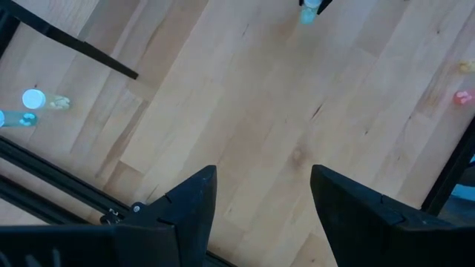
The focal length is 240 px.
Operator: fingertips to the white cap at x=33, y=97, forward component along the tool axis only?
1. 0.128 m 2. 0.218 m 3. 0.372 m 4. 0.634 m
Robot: 2
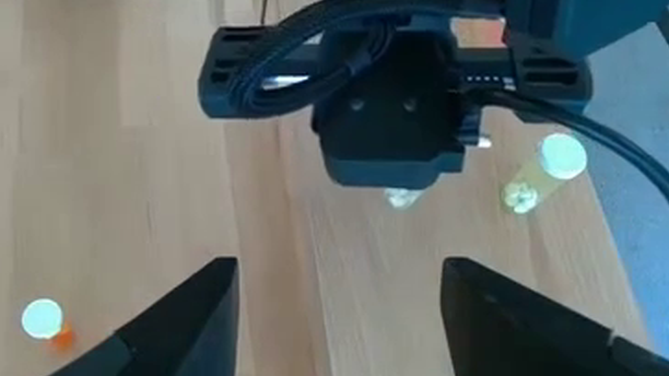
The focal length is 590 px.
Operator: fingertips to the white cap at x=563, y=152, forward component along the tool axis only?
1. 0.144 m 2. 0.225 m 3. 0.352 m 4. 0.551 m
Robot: 2
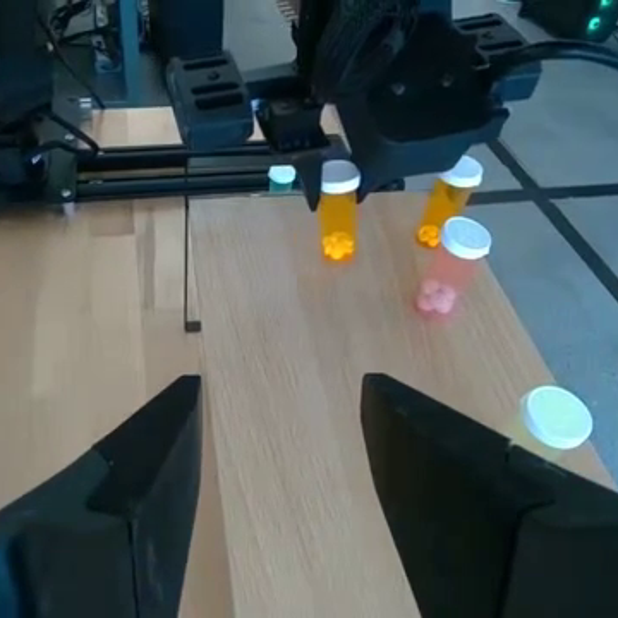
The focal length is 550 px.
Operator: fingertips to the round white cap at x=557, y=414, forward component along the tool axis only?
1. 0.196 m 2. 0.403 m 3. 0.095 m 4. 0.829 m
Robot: 3
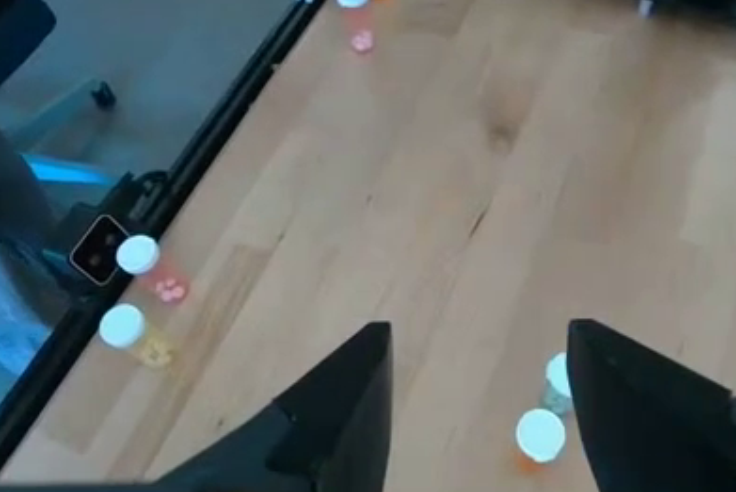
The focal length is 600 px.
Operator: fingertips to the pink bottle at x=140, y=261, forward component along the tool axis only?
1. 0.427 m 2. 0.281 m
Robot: 2
